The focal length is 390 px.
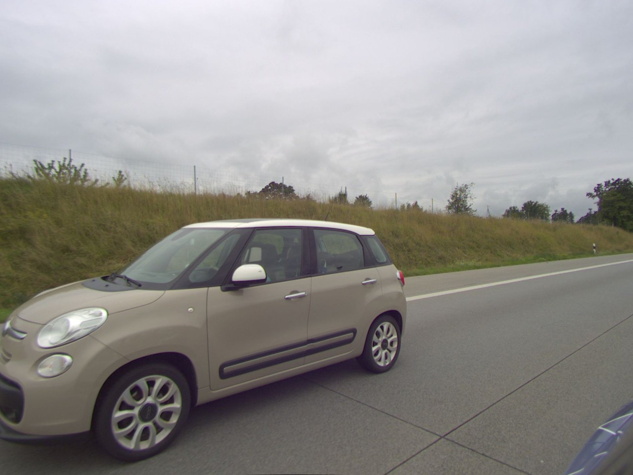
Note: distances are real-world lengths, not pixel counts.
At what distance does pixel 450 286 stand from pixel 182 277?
9191 mm

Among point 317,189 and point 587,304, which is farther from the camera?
point 317,189

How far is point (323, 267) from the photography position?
4136 mm

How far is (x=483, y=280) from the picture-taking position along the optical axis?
13402 mm

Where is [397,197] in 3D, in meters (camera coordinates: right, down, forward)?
(5.71, -2.72, 28.17)

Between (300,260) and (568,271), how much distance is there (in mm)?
16545

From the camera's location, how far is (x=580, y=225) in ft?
184

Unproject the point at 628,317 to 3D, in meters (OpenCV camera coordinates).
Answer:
(5.68, 1.40, 7.50)

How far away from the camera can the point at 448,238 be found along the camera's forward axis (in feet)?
89.4

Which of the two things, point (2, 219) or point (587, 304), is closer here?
point (587, 304)

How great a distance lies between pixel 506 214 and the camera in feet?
132

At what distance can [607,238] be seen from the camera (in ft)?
183

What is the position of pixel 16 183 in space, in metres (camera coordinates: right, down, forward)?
(-9.95, -1.72, 12.50)

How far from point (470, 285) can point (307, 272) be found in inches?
363

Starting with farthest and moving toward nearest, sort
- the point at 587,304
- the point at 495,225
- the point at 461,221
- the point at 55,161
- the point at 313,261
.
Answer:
the point at 495,225, the point at 461,221, the point at 55,161, the point at 587,304, the point at 313,261

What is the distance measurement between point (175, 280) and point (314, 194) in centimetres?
1915

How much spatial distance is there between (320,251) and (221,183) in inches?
595

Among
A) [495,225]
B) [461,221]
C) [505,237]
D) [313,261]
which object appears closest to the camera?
[313,261]

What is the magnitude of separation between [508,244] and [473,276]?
20.4m

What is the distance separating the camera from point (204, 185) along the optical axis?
57.3 ft

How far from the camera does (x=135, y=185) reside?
50.1 ft

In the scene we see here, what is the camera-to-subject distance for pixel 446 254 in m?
24.3

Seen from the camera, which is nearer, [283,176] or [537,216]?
[283,176]
